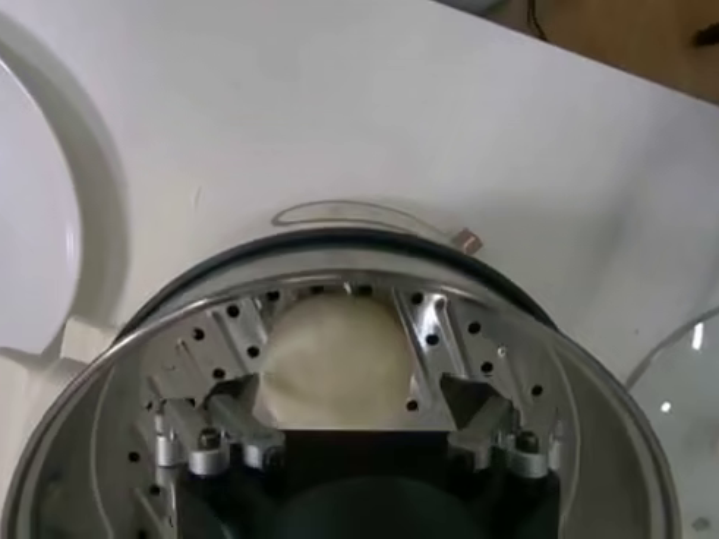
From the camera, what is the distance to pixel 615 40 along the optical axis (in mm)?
1078

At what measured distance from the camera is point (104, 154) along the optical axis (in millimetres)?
354

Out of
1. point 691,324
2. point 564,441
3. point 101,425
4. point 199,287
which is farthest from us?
point 691,324

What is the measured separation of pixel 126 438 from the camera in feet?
0.852

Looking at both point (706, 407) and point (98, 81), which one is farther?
point (706, 407)

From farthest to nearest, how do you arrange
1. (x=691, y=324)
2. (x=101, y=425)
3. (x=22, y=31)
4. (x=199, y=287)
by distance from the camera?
(x=691, y=324)
(x=22, y=31)
(x=101, y=425)
(x=199, y=287)

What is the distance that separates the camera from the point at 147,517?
276 millimetres

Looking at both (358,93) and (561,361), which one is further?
(358,93)

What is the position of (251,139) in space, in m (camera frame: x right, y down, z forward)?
(-0.083, -0.098, 0.363)

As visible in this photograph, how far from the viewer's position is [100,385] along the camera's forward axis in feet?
0.679

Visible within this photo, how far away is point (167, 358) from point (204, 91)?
205mm

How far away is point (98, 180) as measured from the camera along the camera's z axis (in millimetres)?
359

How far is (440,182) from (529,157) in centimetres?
7.3

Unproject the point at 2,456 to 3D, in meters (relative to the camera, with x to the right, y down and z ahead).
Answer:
(-0.160, 0.084, 0.205)

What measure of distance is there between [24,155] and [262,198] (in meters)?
0.177

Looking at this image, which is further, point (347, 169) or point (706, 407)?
point (706, 407)

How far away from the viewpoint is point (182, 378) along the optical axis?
253 millimetres

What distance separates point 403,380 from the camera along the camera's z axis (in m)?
0.252

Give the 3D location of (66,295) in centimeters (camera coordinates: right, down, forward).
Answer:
(-22.8, 2.0, 36.2)

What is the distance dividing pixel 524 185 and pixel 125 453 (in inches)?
13.41

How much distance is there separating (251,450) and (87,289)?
304 millimetres

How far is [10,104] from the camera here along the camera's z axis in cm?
32.6

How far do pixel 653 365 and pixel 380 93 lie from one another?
1.114 feet
